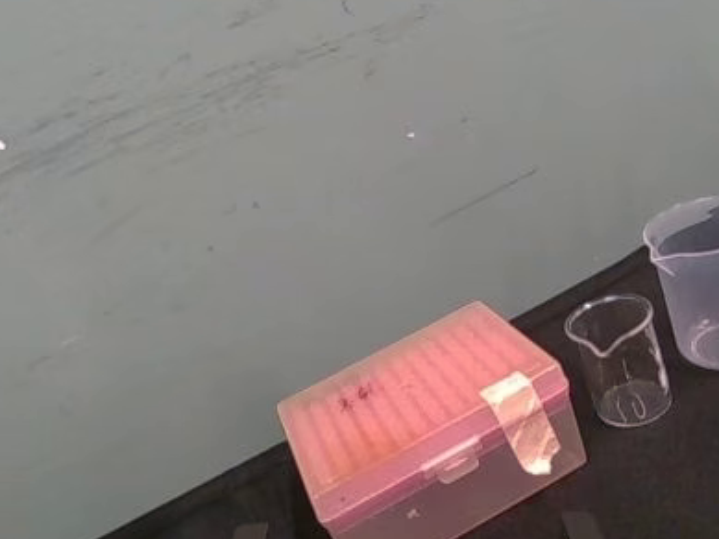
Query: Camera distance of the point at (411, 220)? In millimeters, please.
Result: Roughly 683 millimeters from the viewpoint.
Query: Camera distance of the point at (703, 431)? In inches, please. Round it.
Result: I'd estimate 12 inches.
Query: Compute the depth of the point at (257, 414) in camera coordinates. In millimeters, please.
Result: Around 705 millimeters.
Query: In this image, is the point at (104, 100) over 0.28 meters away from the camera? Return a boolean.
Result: True
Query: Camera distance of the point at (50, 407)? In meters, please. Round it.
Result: Maybe 0.66 meters.
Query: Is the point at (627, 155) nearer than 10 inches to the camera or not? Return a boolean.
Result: False
